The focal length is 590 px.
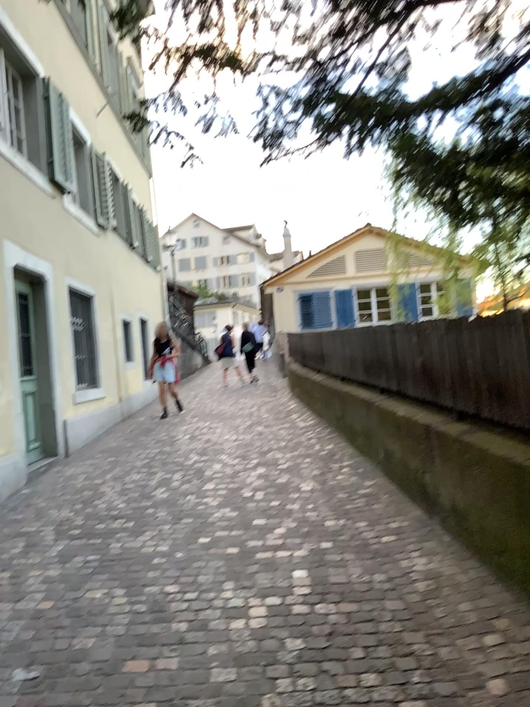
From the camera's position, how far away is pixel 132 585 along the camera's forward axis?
3191 mm

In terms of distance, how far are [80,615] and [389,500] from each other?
2.47 meters

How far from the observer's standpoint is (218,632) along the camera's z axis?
2.67 metres

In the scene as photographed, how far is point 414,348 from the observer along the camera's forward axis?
4457 mm

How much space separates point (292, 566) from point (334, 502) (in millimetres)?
1226

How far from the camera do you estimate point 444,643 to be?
2.49 m

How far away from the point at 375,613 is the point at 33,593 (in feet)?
5.93

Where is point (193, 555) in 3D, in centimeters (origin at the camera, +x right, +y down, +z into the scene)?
(-43, 127, 358)

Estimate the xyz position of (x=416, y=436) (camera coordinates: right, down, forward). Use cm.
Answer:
(113, 67, 434)

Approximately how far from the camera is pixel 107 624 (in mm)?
2791

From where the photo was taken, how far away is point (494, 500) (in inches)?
118

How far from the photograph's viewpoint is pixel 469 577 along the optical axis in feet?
10.0

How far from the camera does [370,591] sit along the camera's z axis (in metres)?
3.00

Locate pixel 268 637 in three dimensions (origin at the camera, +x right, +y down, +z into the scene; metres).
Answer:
(0.02, 1.29, 2.60)

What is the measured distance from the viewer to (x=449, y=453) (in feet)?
12.1
